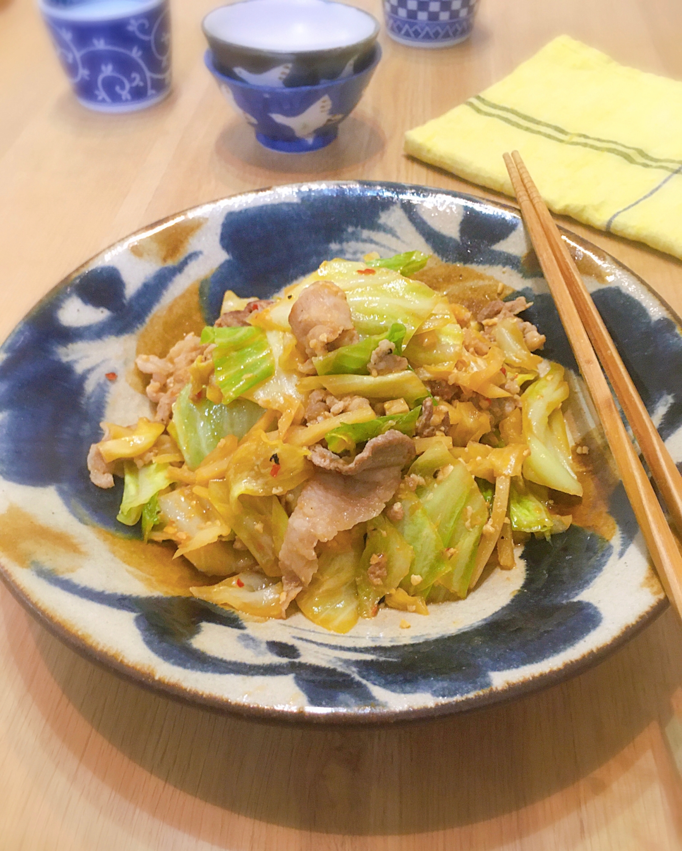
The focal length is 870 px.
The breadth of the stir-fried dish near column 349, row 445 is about 6 inches.
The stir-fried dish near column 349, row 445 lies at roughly 11 inches from the camera.
